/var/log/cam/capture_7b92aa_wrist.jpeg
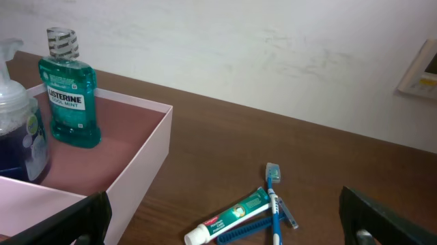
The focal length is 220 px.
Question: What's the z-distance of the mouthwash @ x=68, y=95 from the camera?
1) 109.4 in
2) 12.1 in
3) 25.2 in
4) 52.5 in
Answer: 2

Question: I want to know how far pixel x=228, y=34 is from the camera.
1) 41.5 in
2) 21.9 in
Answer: 2

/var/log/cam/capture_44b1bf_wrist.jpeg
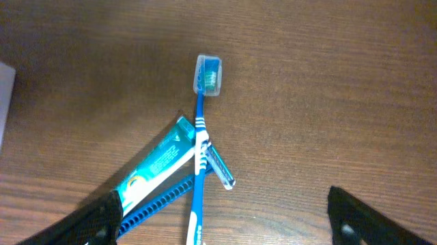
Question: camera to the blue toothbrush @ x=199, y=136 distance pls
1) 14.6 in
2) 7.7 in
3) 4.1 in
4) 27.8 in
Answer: 2

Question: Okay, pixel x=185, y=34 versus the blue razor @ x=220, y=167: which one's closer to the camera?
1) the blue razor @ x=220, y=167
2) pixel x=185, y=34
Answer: 1

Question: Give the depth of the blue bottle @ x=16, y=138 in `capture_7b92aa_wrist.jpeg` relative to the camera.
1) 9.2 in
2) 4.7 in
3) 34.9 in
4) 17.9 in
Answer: 1

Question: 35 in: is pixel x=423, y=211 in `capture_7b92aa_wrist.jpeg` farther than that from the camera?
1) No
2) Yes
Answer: 1

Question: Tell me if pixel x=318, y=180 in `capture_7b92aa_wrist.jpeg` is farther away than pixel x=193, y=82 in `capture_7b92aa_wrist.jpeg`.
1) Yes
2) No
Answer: 2

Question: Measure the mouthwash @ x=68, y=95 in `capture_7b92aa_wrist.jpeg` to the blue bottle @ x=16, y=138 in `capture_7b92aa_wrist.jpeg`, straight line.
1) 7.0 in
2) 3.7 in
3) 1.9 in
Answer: 2

